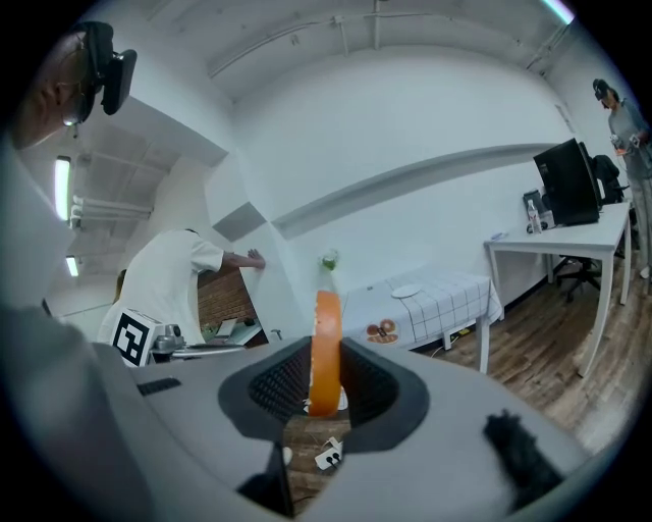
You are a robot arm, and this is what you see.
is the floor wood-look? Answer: yes, brown wood-look planks
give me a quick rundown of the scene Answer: Wide view of a white-walled room with a gripper in the foreground and an orange object between its jaws. A table with a checked cloth sits against the wall, with a white desk and black monitor to the right. Someone in a white shirt is reaching out on the left, another person stands at the far right, and part of a face with a head-mounted device shows at top left.
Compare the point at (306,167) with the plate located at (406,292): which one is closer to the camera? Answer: the plate located at (406,292)
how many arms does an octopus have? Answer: eight
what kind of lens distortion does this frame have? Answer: strong fisheye, dark corners
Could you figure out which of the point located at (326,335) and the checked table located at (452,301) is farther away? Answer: I think the checked table.
